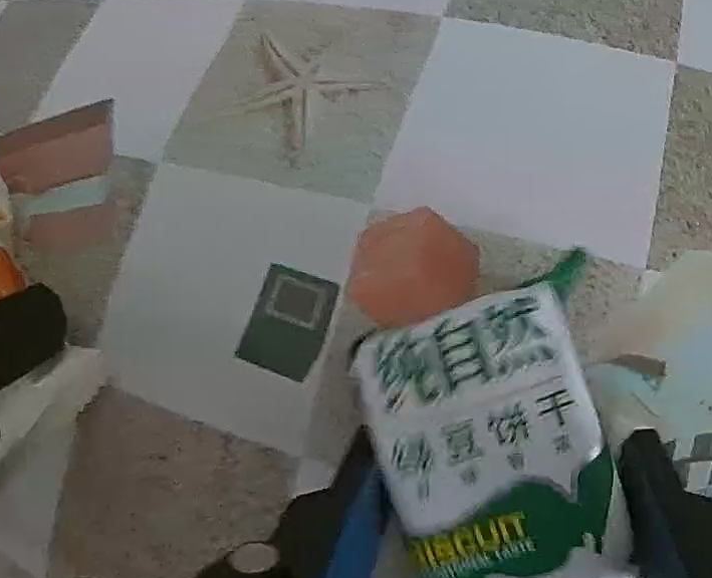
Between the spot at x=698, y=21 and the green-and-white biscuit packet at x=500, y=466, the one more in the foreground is the green-and-white biscuit packet at x=500, y=466.
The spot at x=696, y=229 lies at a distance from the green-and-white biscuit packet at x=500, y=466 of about eight centimetres.
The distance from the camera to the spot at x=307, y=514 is nine centimetres.
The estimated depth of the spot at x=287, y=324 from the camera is fifteen centimetres.
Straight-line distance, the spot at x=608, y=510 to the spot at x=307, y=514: five centimetres.
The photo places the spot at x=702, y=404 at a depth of twelve centimetres.
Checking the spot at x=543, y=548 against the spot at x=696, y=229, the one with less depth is the spot at x=543, y=548.
